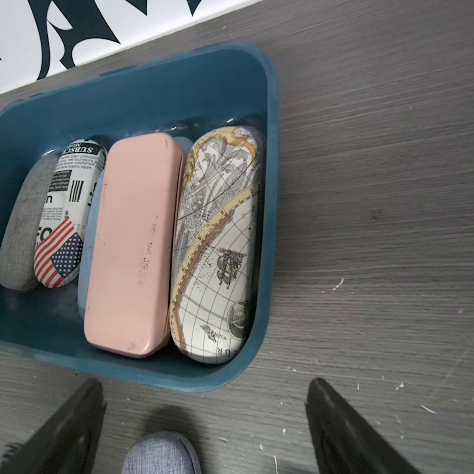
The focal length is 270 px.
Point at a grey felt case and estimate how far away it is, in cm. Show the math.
Pixel: (20, 229)
Endpoints: (14, 290), (37, 161)
Size in pixels = sqrt((37 - 14)^2 + (290 - 161)^2) = 131 px
True size: about 15.0 cm
Distance = focal length * true size / size in pixels = 270 * 15.0 / 131 = 30.9 cm
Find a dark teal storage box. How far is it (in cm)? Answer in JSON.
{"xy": [131, 94], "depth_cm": 27.1}
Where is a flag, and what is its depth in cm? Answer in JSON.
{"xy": [60, 254], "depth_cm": 27.4}
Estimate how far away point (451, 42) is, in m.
0.226
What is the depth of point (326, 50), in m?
0.269
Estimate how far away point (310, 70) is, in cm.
27.0
